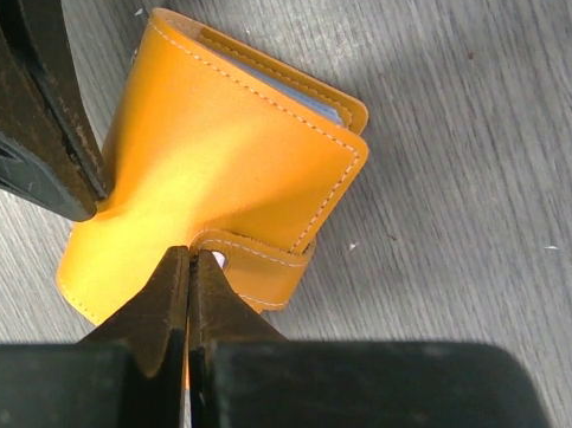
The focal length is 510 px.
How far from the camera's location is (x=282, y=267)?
15.2cm

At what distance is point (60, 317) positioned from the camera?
21.2 centimetres

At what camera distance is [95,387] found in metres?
0.033

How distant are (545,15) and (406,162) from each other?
51 mm

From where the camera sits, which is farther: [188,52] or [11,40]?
[188,52]

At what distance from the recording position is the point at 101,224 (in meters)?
0.160

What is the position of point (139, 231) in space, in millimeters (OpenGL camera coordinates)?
(-47, -5, -157)

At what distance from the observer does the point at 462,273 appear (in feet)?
0.565

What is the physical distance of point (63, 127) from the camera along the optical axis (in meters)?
0.123

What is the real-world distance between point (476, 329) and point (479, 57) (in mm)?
85

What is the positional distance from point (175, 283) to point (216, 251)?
0.134 feet

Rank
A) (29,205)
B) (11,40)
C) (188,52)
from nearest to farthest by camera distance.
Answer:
(11,40)
(188,52)
(29,205)

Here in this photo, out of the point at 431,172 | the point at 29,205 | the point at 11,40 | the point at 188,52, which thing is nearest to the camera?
the point at 11,40

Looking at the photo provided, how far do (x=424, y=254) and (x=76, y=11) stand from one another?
14.1 centimetres

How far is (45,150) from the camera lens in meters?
0.117

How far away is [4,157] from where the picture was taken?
0.403ft

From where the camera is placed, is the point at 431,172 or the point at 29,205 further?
the point at 29,205

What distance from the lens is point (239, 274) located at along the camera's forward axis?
0.502 ft

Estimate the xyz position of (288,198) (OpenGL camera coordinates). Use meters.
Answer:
(0.000, 0.005, -0.145)

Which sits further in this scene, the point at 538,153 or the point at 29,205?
the point at 29,205

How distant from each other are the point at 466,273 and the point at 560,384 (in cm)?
4.7

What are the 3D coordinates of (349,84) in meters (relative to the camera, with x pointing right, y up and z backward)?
(0.018, 0.039, -0.157)

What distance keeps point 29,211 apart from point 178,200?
0.086 m
